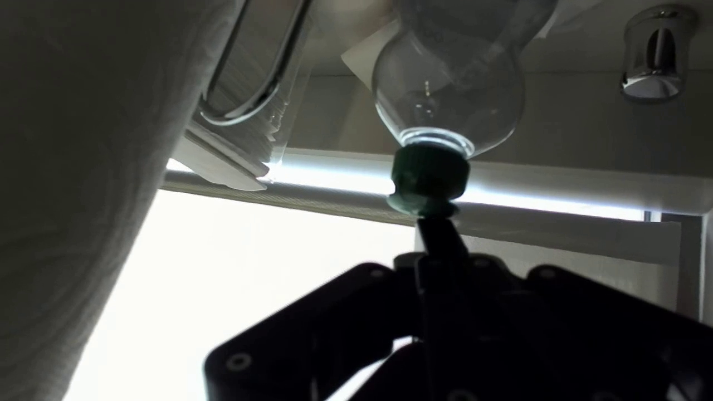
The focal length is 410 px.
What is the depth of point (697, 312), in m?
0.405
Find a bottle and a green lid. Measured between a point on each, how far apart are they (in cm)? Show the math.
Bottle: at (448, 89), depth ≈ 15.2 cm
Green lid: at (428, 177), depth ≈ 15.0 cm
Difference in the image plane ≈ 3.4 cm
Depth difference = 15.2 - 15.0 = 0.2 cm
Total distance = sqrt(difference in the image plane^2 + depth difference^2) = sqrt(3.4^2 + 0.2^2) = 3.4 cm
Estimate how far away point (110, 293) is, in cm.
10.3
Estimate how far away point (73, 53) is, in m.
0.080
